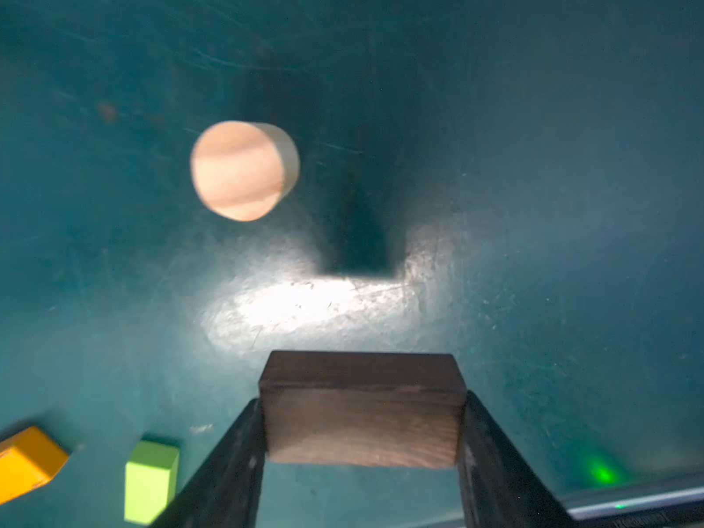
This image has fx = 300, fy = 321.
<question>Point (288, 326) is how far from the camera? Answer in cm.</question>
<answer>The depth is 15.5 cm.</answer>
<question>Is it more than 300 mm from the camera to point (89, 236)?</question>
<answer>no</answer>
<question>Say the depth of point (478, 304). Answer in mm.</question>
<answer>That's 150 mm.</answer>
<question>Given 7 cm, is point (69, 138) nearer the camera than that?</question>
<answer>no</answer>
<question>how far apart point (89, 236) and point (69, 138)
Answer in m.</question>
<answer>Looks like 0.041 m.</answer>
